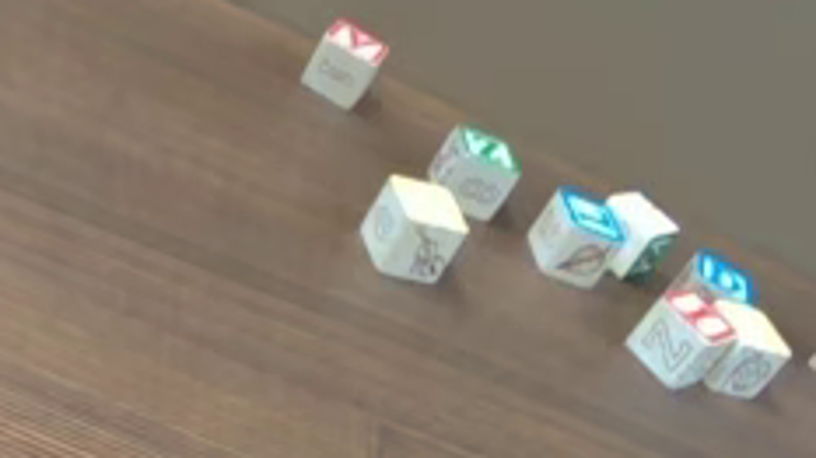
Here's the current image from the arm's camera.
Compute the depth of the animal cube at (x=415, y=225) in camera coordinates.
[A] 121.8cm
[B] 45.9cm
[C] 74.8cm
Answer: B
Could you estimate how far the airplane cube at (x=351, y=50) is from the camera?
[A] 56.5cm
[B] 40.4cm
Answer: A
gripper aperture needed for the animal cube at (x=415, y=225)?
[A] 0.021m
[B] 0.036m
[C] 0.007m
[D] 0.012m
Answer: B
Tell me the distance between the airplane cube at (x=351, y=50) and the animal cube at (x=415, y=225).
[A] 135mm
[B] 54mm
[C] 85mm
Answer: A
